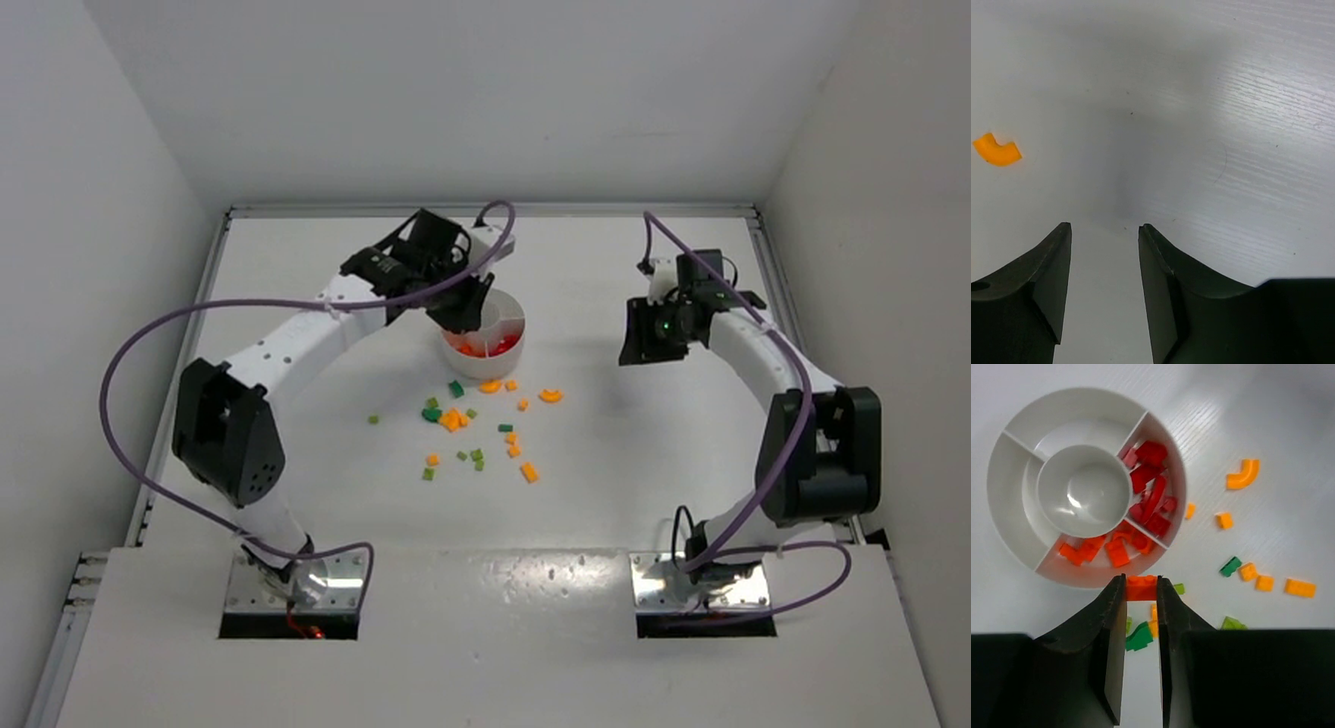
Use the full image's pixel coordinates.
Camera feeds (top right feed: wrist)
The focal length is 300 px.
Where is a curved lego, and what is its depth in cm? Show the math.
Location: (997, 150)
Endpoints: (973, 141), (1019, 159)
Apparent size = √((1019 - 973)² + (159 - 141)²) = 49 px
True size ≈ 4.4 cm
Distance from the camera = focal length · true size / apparent size = 300 · 4.4 / 49 = 26.9 cm
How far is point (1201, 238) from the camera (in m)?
0.234
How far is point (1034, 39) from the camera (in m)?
0.219
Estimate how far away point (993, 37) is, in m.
0.227
